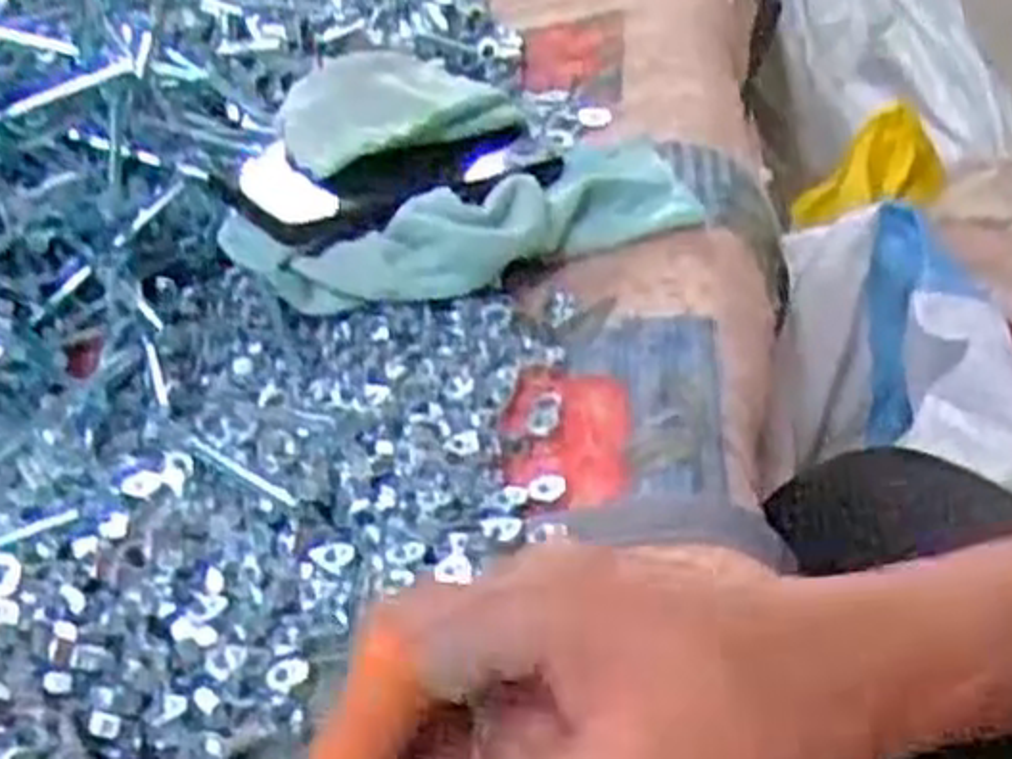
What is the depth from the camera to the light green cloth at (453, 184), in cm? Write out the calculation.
Opposite edges: (220, 249), (686, 187)
True size parallel to the image plane ≈ 22.8 cm
Size in pixels = √((686 - 220)² + (249 - 187)²) = 470 px
Focal length ≈ 1370 px
Depth = focal length × true size / size in pixels = 1370 × 22.8 / 470 = 66.5 cm
